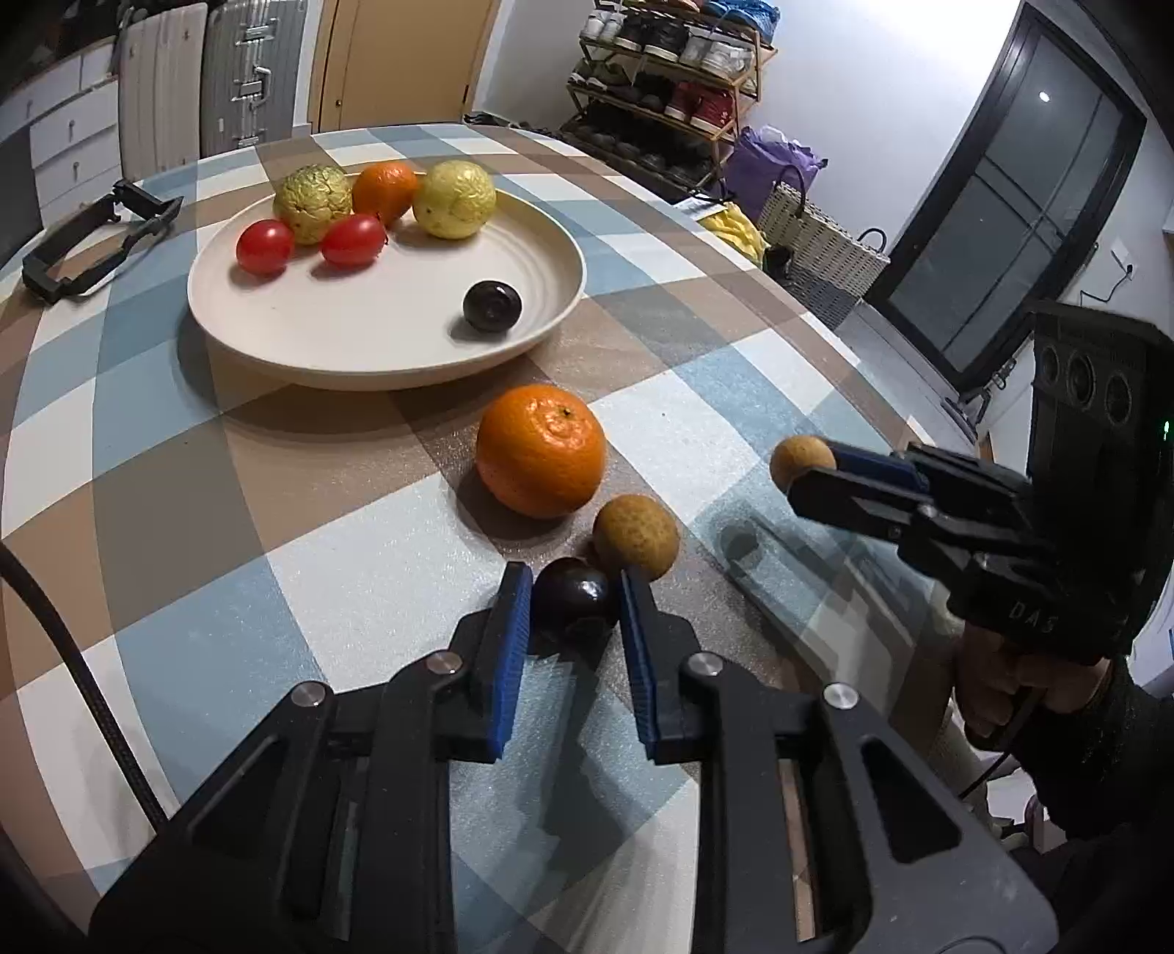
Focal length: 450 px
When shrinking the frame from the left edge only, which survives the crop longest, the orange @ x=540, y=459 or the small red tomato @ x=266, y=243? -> the orange
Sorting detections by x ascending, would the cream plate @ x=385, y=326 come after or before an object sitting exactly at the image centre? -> before
